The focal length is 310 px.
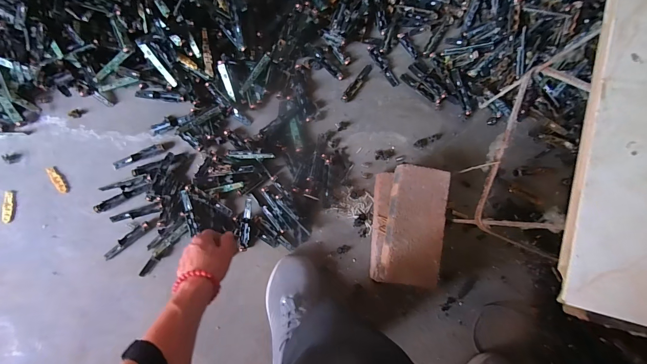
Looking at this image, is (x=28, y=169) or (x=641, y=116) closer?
(x=641, y=116)

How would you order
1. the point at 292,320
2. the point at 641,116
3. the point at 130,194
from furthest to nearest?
the point at 130,194
the point at 292,320
the point at 641,116

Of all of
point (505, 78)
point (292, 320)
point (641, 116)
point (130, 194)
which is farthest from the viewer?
point (505, 78)

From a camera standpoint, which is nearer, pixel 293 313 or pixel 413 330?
pixel 293 313

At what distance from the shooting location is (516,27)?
657mm

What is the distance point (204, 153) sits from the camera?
64.7 centimetres

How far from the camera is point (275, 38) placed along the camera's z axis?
2.181 ft

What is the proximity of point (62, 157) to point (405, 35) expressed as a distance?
768 mm

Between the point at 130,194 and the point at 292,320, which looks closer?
the point at 292,320

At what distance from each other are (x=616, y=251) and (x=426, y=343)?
498 millimetres

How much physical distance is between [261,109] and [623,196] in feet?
1.938

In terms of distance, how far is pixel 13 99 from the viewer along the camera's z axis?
23.22 inches

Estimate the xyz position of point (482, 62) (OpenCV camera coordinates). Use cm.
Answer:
(35.6, -26.8, 69.8)

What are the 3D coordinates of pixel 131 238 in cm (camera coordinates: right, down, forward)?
(-37.9, 11.2, 61.6)

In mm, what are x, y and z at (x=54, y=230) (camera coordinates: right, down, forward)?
(-524, 95, 608)

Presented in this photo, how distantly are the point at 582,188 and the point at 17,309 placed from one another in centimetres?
87.9

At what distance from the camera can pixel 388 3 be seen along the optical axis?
2.295 ft

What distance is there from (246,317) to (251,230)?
0.180 metres

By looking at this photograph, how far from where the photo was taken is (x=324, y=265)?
25.20 inches

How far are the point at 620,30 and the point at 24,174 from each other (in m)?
0.911

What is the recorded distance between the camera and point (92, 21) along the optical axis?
0.581 m

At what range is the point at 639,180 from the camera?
0.249 m

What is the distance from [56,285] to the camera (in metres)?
0.593
